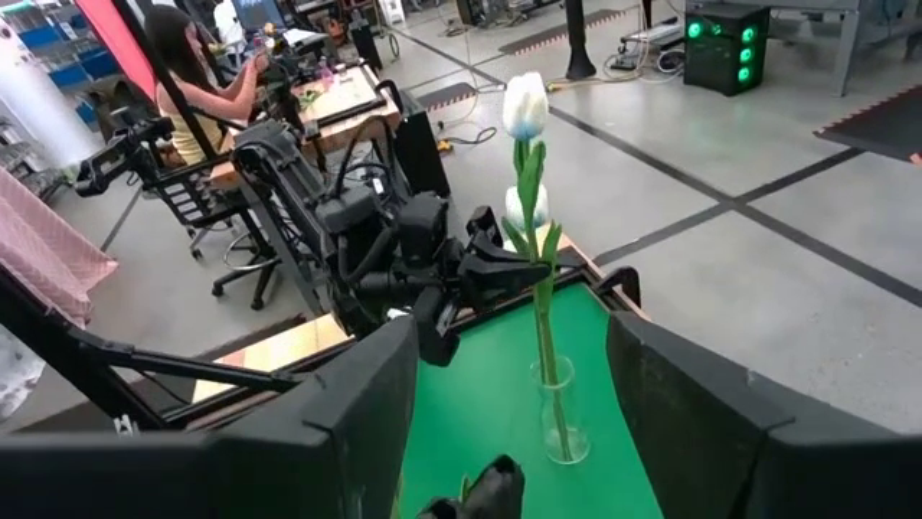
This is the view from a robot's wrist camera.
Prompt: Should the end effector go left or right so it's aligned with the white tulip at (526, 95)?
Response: I'm going with right.

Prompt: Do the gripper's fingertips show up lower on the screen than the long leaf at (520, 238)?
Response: Yes.

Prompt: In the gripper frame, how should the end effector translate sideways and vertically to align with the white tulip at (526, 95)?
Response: The gripper should go 4 cm to the right and 5 cm up.

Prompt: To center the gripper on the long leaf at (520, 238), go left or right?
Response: The long leaf at (520, 238)? right.

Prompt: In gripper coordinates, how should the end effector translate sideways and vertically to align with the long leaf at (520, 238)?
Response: In the gripper's own frame, pointing the fingers straight at the long leaf at (520, 238) calls for a shift of 5 cm to the right and 9 cm down.

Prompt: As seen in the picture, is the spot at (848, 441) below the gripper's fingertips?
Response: Yes.

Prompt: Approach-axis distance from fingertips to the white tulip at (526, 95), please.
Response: It's 27 cm.

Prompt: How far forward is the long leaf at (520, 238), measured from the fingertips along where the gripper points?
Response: 36 cm from the fingertips.

